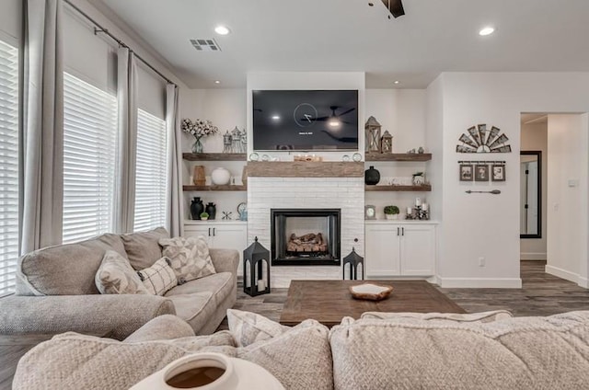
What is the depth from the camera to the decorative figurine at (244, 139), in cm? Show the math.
Edges: (244, 128), (244, 152)
Physical span across the view ≈ 38.3 cm
Span in pixels = 152 - 128 = 24 px
Focal length ≈ 310 px
Depth = focal length × physical span / span in pixels = 310 × 38.3 / 24 = 494.7 cm
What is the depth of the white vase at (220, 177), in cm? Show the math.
Edges: (210, 176), (230, 176)
Physical span across the view ≈ 30.8 cm
Span in pixels = 230 - 210 = 20 px
Depth = focal length × physical span / span in pixels = 310 × 30.8 / 20 = 477.4 cm
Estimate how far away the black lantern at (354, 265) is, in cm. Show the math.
Edges: (353, 247), (353, 279)
Physical span across the view ≈ 36.7 cm
Span in pixels = 279 - 247 = 32 px
Depth = focal length × physical span / span in pixels = 310 × 36.7 / 32 = 355.5 cm
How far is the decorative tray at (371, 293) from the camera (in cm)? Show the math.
Edges: (349, 288), (391, 292)
Physical span across the view ≈ 31.8 cm
Span in pixels = √((391 - 349)² + (292 - 288)²) = 42 px
Depth = focal length × physical span / span in pixels = 310 × 31.8 / 42 = 234.7 cm
